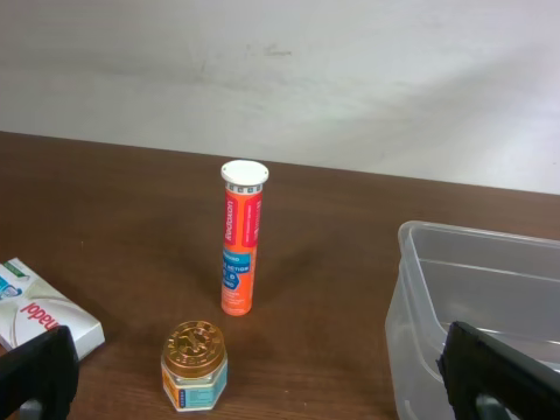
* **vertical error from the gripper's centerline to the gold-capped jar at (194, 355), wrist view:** 11cm down
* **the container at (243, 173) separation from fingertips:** 19cm
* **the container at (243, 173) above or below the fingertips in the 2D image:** above
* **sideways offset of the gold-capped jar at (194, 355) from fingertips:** 4cm to the left
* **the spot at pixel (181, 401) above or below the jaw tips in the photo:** below
